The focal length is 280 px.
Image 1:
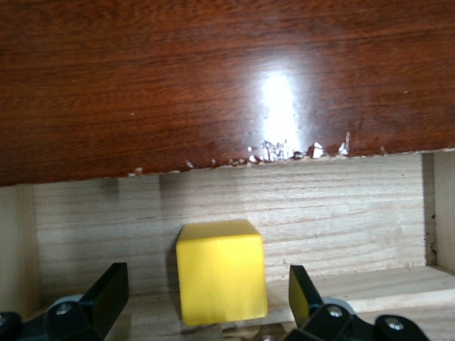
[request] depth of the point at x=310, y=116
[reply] 12.0 centimeters
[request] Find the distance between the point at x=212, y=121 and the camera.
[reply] 11.7 centimeters
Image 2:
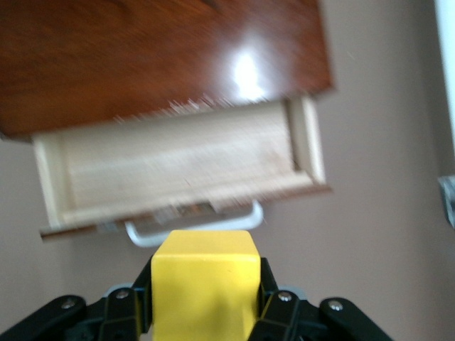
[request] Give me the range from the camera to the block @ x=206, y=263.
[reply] 12.9 centimeters
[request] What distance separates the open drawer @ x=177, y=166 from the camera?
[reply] 36.8 centimeters
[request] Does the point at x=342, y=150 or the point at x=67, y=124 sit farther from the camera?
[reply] The point at x=342, y=150
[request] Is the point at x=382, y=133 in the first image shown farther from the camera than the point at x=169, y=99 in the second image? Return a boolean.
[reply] False
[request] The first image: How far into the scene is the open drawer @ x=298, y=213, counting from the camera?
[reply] 21.0 centimeters
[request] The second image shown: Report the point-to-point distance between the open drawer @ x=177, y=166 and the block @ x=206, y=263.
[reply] 25.1 centimeters
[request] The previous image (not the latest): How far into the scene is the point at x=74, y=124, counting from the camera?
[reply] 11.2 centimeters
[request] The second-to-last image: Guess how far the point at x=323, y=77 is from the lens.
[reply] 12.1 centimeters
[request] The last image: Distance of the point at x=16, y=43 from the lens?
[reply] 26.5 centimeters
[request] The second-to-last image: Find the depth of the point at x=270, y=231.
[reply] 20.8 centimeters
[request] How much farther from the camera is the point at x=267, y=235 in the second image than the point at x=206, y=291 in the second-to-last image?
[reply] 35.7 centimeters
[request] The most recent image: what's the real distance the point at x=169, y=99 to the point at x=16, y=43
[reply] 15.5 centimeters
